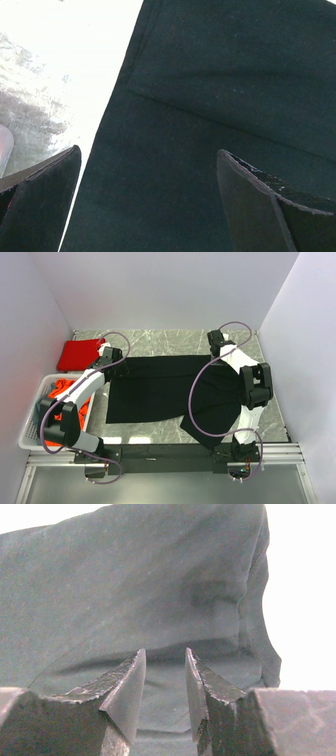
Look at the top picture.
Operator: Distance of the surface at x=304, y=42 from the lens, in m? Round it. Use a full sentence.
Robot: From the lens, the surface at x=304, y=42 is about 0.24 meters away.
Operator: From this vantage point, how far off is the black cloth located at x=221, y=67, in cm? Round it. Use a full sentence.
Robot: The range from the camera to the black cloth located at x=221, y=67 is 24 centimeters.
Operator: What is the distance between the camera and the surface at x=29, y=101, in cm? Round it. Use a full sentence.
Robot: From the viewpoint of this photo, the surface at x=29, y=101 is 23 centimeters away.
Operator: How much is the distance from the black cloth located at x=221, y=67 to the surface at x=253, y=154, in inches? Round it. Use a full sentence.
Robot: The real-world distance between the black cloth located at x=221, y=67 and the surface at x=253, y=154 is approximately 4 inches.
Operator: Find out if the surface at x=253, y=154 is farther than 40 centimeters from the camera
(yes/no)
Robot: No
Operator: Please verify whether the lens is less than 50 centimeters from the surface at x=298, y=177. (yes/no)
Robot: Yes
